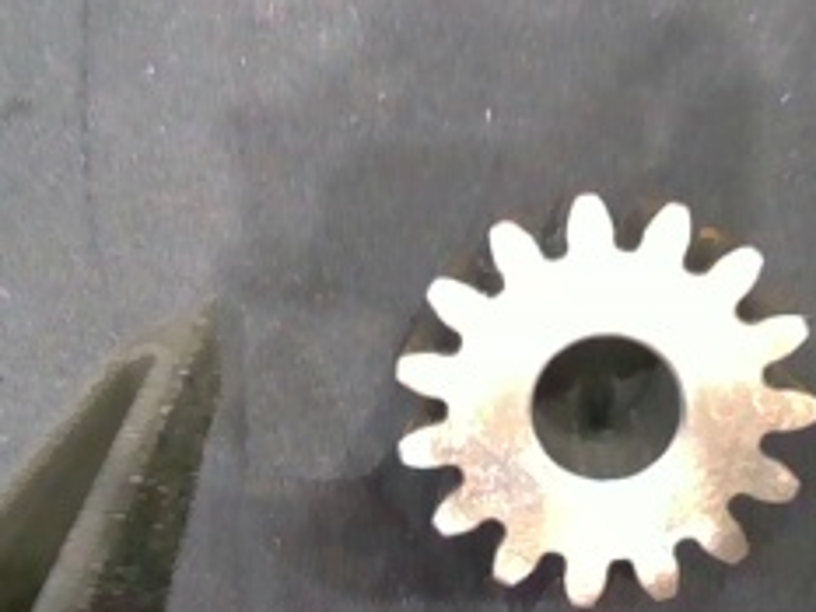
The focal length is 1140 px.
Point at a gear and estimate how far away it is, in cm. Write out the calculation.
Position in the image: (600, 299)
Endpoints: (599, 200), (615, 560)
Size in pixels = √((615 - 599)² + (560 - 200)²) = 360 px
Real size ≈ 3.7 cm
Distance from the camera = focal length × real size / size in pixels = 1140 × 3.7 / 360 = 11.7 cm
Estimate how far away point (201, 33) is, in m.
0.129
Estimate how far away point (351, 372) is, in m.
0.137
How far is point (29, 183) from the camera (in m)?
0.134
